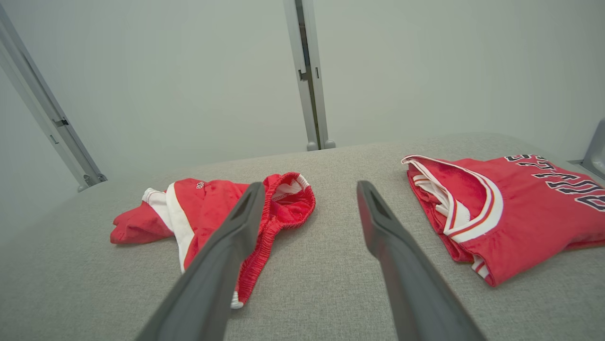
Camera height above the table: 236mm
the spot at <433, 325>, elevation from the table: 172mm
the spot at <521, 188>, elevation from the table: 20mm
